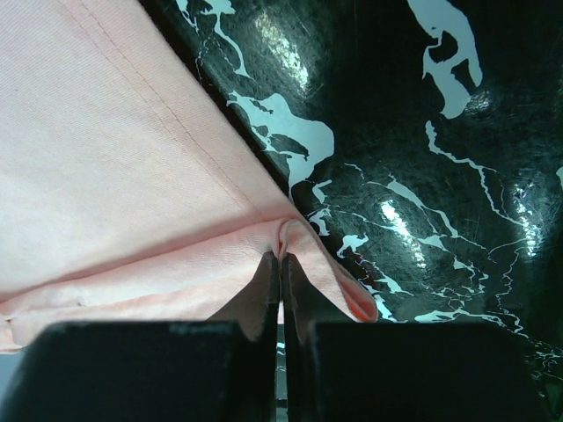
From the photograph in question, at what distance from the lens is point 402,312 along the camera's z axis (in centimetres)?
19.7

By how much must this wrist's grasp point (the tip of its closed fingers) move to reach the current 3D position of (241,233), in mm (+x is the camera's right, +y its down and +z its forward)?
(-19, -11, 13)

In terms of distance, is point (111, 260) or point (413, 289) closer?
point (413, 289)

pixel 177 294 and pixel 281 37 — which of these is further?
pixel 177 294

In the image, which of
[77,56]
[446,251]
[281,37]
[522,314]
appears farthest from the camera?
[522,314]

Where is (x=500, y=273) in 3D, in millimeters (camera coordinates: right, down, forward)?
(95, 26, 150)

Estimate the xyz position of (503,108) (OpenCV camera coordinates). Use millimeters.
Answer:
(61, -30, 95)

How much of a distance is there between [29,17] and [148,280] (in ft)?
0.490

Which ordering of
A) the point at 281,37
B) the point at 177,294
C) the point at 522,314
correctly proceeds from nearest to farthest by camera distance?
the point at 281,37
the point at 522,314
the point at 177,294

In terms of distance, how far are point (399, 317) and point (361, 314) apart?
3.8 centimetres

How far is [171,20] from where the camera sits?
99 mm

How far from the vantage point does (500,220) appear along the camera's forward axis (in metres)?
0.127

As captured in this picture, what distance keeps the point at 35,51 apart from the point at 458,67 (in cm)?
13.6

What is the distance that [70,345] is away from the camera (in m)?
0.033

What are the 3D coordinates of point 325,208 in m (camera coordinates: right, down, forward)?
(0.017, -0.003, 0.145)

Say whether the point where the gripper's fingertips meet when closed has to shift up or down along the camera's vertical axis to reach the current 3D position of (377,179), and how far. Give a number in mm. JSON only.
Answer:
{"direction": "up", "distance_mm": 32}

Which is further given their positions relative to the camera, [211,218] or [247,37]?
[211,218]

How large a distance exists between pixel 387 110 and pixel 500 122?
3.2 cm

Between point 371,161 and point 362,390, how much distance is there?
99mm

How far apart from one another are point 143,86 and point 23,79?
0.052 m

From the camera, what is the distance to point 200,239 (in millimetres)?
186

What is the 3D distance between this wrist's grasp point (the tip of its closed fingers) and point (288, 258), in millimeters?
14

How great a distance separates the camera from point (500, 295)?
16.2 centimetres

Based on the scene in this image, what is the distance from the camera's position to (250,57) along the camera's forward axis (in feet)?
0.335

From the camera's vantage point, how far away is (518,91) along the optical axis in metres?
0.091

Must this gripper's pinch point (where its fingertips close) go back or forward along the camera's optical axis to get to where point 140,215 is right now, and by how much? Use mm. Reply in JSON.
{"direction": "forward", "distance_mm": 34}

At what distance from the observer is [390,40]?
3.50 inches
